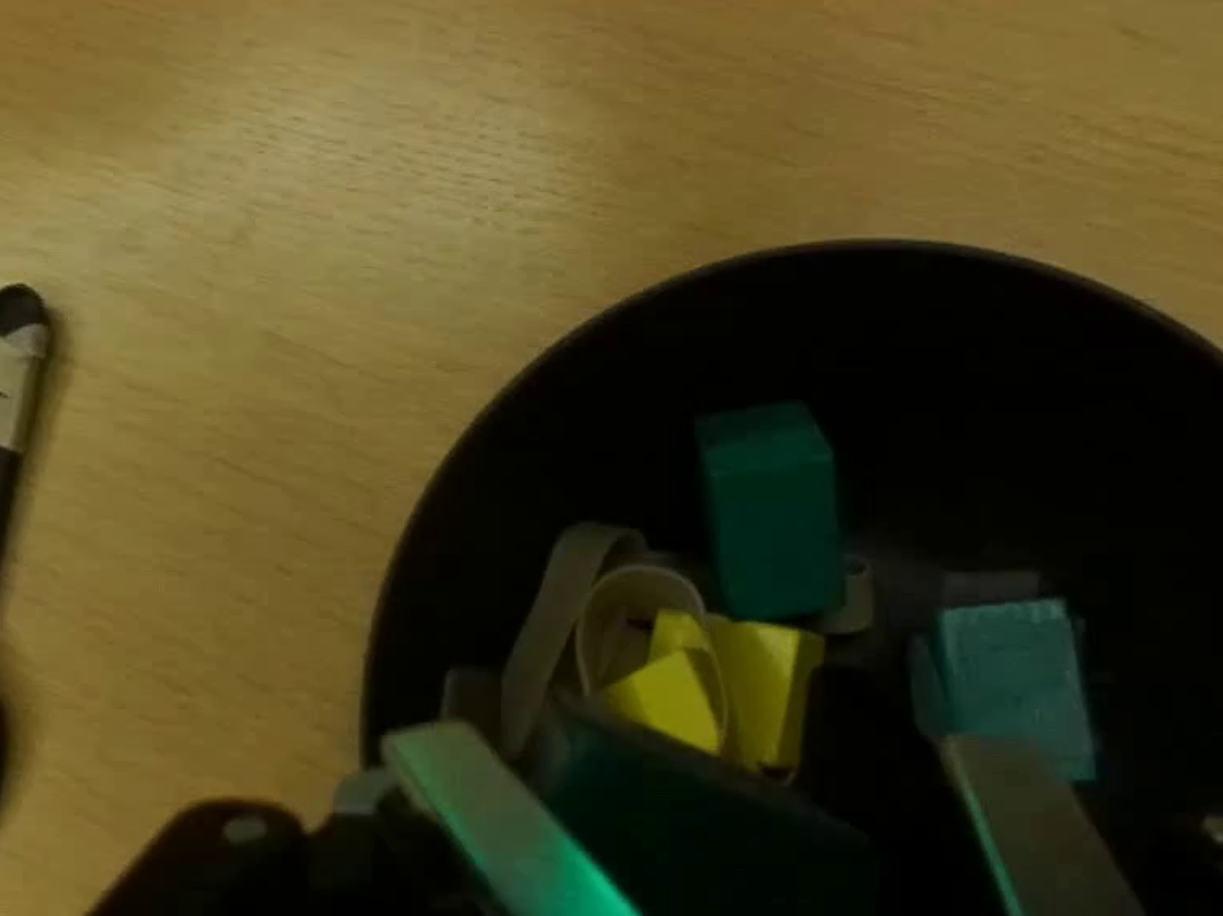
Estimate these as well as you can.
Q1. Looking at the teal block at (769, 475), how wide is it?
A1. 0.024 m

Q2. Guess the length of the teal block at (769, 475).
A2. 0.043 m

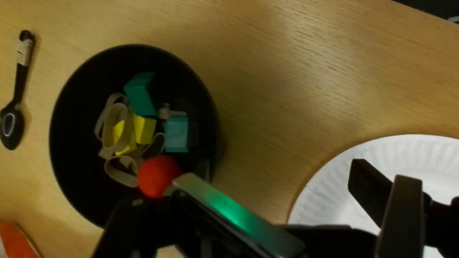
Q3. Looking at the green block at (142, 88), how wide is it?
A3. 0.033 m

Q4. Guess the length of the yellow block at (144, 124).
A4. 0.028 m

